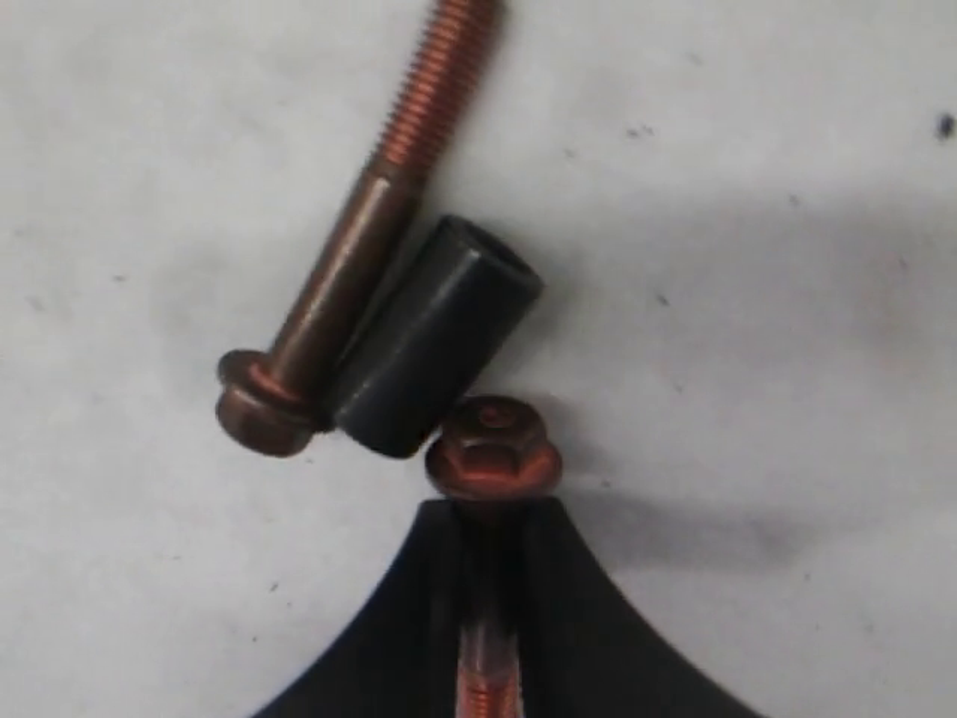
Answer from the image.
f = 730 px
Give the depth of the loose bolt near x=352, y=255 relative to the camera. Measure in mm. 105 millimeters
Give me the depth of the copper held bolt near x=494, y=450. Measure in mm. 104 millimeters
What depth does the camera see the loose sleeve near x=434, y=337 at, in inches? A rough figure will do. 4 inches
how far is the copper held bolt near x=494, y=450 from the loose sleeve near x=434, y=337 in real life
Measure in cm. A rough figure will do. 2 centimeters
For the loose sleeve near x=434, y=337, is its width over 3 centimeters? No
